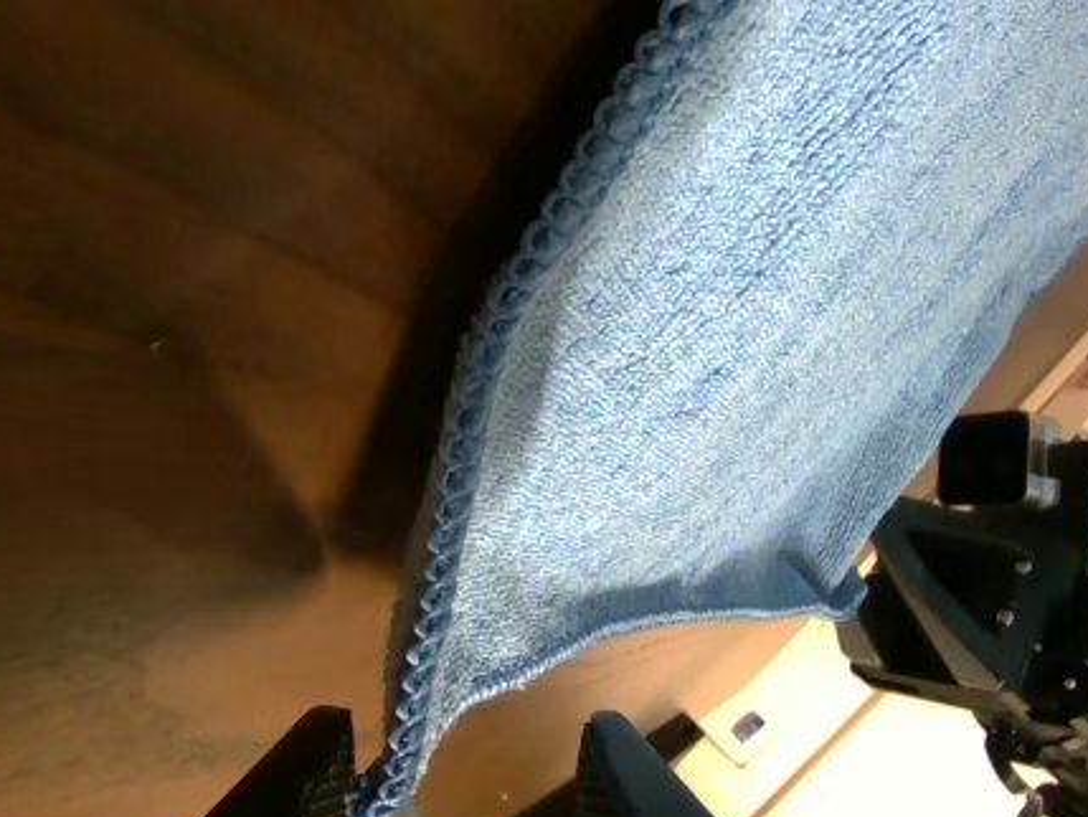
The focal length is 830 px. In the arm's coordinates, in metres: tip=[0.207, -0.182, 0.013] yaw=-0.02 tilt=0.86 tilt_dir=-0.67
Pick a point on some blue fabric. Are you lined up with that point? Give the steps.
Blue fabric: at (855, 163)
Where the gripper would land if it went straight down: (317, 596)
Offset right in the image ≈ 0.094 m
Offset up in the image ≈ 0.027 m
Image right, in the arm's axes = (cos(yaw), sin(yaw)) = (cos(-0.02), sin(-0.02)) = (1.000, -0.020)
Image up, in the arm's axes = (-sin(yaw), cos(yaw)) = (0.020, 1.000)
Move = offset right · image right + offset up · image up = 0.094 · (1.000, -0.020) + 0.027 · (0.020, 1.000) = (0.095, 0.025) m
Goal = tip + move = (0.207, -0.182) + (0.095, 0.025) = (0.302, -0.157) m
Length of the move = √(0.095² + 0.025²) = 0.098 m
Lined up (within 0.02 m)? 0.098 ≥ 0.02, so no
